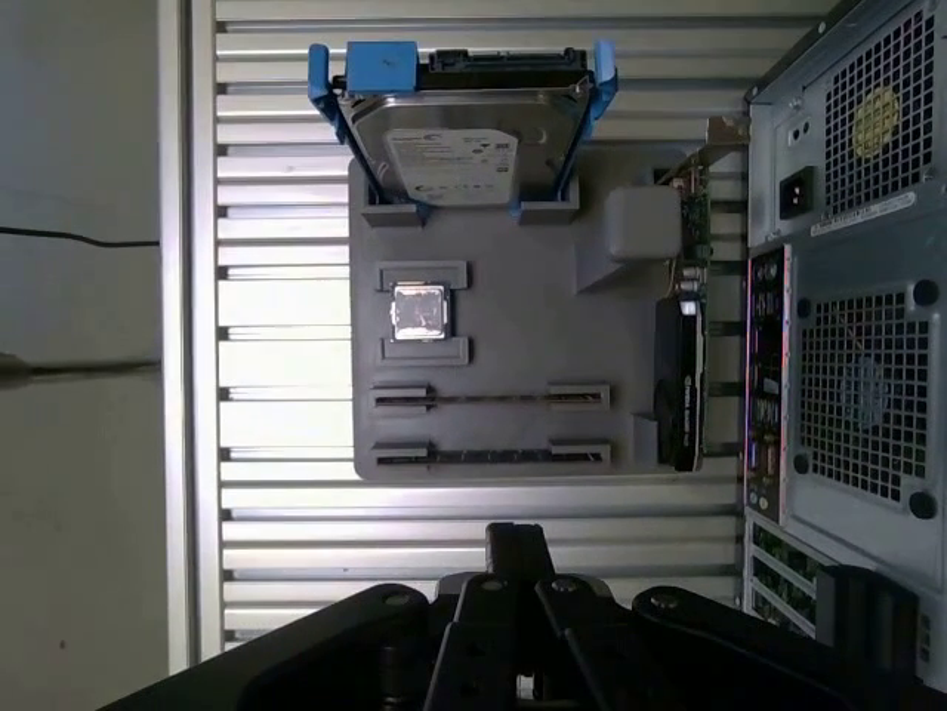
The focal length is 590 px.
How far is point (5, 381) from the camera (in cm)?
48.2
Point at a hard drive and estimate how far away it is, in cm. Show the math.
Position in the image: (459, 129)
Edge pixels: (333, 123), (592, 125)
Span in pixels = √((592 - 333)² + (125 - 123)²) = 259 px
Physical span ≈ 11.0 cm
Distance = focal length × physical span / span in pixels = 590 × 11.0 / 259 = 25.1 cm
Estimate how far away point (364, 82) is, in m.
0.217
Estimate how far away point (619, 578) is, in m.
0.377
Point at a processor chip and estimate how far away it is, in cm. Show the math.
Position in the image: (419, 304)
Edge pixels: (391, 311), (447, 311)
Span in pixels = 447 - 391 = 56 px
Physical span ≈ 3.4 cm
Distance = focal length × physical span / span in pixels = 590 × 3.4 / 56 = 35.8 cm
